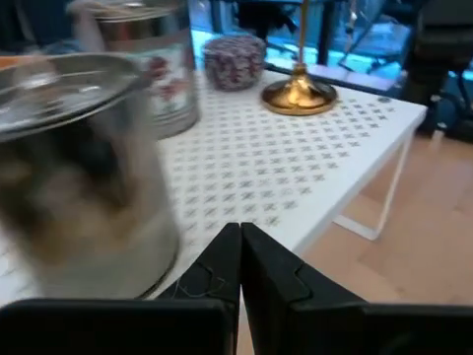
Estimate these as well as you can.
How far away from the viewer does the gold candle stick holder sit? roughly 0.269 m
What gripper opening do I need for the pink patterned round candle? roughly 0.054 m
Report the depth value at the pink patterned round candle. roughly 0.287 m
